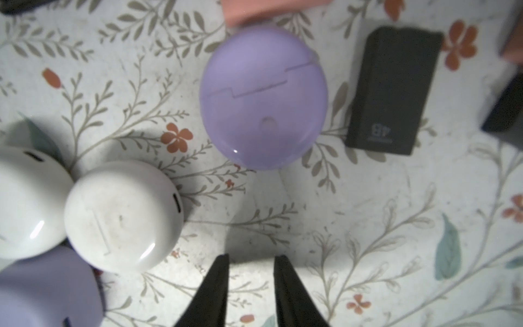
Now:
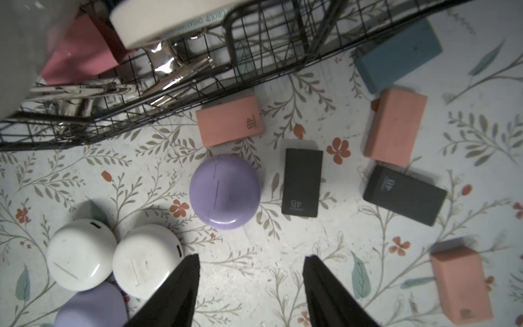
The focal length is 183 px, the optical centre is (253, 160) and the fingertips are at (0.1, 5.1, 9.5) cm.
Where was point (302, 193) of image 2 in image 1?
[394, 111]
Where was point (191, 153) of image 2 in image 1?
[198, 40]
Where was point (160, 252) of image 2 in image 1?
[143, 201]
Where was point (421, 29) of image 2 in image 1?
out of view
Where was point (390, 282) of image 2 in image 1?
[491, 260]
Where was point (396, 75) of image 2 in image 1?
out of view
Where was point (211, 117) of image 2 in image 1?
out of view
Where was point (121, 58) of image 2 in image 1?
out of view
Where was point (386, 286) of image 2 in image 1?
[485, 265]
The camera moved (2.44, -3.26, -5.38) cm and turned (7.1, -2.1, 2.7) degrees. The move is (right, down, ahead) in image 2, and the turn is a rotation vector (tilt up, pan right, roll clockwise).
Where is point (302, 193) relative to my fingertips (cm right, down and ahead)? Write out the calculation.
Match in image 1: (394, 111)
Lens distortion: small
Without the rotation = (394, 111) rotated by (-7.1, 2.1, -2.7) degrees = (399, 127)
Shift in x = 399 − 302 = 97 px
Pixels from centre = 399 − 253 = 146 px
Depth = (focal length × move right − pixels from centre × move ahead) ÷ shift = (183 × 2.44 − 146 × (-5.38)) ÷ 97 = (446.52 − (-785.48)) ÷ 97 = 1232 ÷ 97 = 12.7 cm
Right of the camera ≈ 3.4 cm
Down from the camera ≈ 2.1 cm
From the fingertips = (right, down, depth) − fingertips = (3.4, 2.1, 12.7) − (0.1, 5.1, 9.5) = (3.3, -3.0, 3.2) cm
If I closed now, would that point be between the fingertips? no
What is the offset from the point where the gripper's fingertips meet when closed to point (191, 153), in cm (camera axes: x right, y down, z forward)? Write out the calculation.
Match in image 1: (198, 40)
Lens distortion: small
Without the rotation = (198, 40) rotated by (-7.1, 2.1, -2.7) degrees = (204, 73)
Shift in y = 73 − 153 = -80 px
Pixels from centre = 73 − 160 = -87 px
Depth = (focal length × move down − pixels from centre × move ahead) ÷ shift = (183 × (-3.26) − (-87) × (-5.38)) ÷ (-80) = (-596.58 − 468.06) ÷ (-80) = -1064.64 ÷ (-80) = 13.3 cm
Right of the camera = (x − centre x) × depth ÷ focal length = (191 − 253) × 13.3 ÷ 183 = -4.5 cm
Down from the camera = (y − centre y) × depth ÷ focal length = (153 − 160) × 13.3 ÷ 183 = -0.5 cm
From the fingertips = (right, down, depth) − fingertips = (-4.5, -0.5, 13.3) − (0.1, 5.1, 9.5) = (-4.6, -5.6, 3.8) cm
If I closed now, would that point be between the fingertips? no
